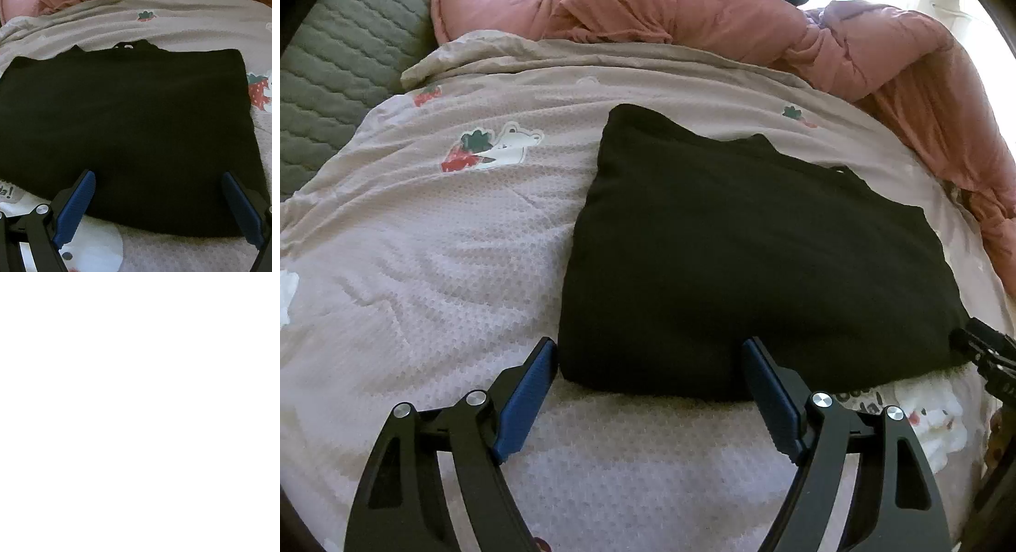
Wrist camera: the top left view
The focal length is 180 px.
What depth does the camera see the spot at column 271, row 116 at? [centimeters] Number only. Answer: 15.6
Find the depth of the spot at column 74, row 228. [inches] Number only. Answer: 3.2
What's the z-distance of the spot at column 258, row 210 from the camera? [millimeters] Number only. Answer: 64
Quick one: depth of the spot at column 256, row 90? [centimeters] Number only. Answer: 18.0
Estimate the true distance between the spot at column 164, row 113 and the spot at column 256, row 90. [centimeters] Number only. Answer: 13.5
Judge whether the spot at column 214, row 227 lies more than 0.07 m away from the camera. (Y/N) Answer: Y
